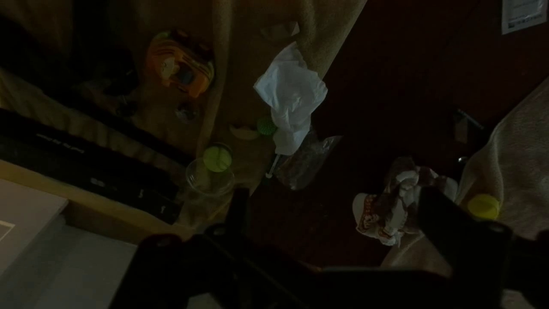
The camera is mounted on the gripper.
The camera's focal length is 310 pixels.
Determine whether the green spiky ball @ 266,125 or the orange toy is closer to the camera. The orange toy
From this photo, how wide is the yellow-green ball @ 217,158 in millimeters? 60 millimeters
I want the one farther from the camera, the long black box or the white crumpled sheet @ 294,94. The long black box
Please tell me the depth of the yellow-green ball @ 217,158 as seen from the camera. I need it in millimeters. 647 millimeters
